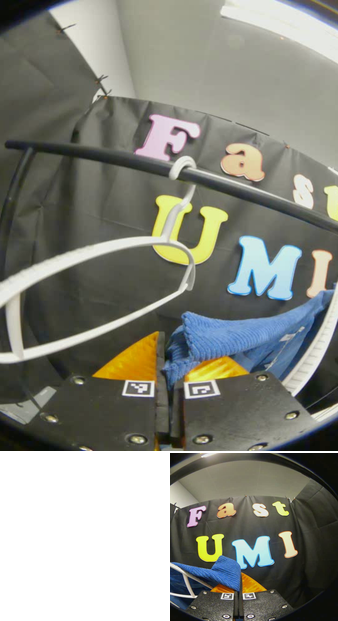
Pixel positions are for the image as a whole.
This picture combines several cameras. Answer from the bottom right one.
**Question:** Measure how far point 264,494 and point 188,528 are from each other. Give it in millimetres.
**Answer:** Best guess: 2611 millimetres.

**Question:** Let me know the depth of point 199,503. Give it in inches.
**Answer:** Roughly 29.1 inches from the viewpoint.

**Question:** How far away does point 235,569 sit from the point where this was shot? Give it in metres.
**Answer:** 0.119 metres.

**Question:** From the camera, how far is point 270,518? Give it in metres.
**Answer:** The camera is 0.796 metres from point 270,518.

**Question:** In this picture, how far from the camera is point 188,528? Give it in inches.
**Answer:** It's 23.8 inches away.

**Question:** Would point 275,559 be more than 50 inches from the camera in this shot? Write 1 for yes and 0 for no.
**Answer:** 0

